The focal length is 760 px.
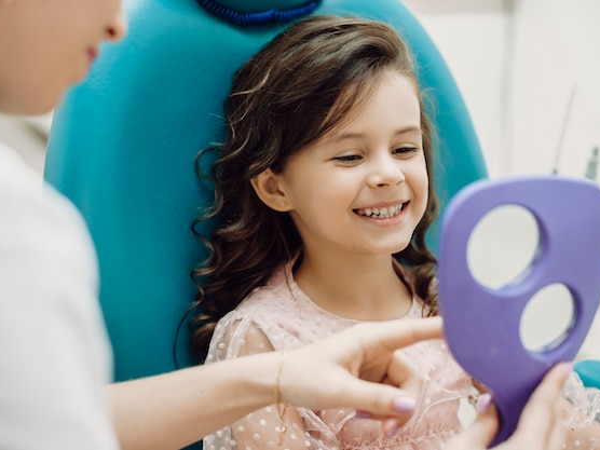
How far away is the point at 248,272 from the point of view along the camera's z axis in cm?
96

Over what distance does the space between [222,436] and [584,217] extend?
49 centimetres

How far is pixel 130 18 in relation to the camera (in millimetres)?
844

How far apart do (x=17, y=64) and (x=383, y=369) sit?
1.29ft

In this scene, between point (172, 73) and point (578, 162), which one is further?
point (578, 162)

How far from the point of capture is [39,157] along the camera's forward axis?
2.08 metres

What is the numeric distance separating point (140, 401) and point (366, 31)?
0.49m

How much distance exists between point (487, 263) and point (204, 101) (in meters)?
0.84

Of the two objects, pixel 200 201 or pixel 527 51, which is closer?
pixel 200 201

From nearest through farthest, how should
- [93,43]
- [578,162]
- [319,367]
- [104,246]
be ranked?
[93,43], [319,367], [104,246], [578,162]

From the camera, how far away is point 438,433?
2.95ft

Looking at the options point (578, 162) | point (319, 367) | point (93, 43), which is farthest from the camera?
point (578, 162)

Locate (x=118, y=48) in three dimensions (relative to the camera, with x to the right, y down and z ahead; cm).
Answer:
(-20, -19, 84)

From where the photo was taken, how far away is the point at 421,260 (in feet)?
3.42

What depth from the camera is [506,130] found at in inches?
73.0

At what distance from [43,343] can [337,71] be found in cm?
59

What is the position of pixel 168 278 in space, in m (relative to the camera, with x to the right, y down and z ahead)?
(-0.15, 0.06, 0.87)

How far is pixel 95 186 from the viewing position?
32.2 inches

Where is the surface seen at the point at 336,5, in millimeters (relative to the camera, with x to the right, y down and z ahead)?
(45, -275, 955)

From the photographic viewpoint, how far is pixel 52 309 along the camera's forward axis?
0.36 metres

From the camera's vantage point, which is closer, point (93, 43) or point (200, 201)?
point (93, 43)

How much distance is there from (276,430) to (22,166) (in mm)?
491

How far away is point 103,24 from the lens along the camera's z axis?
0.47 metres
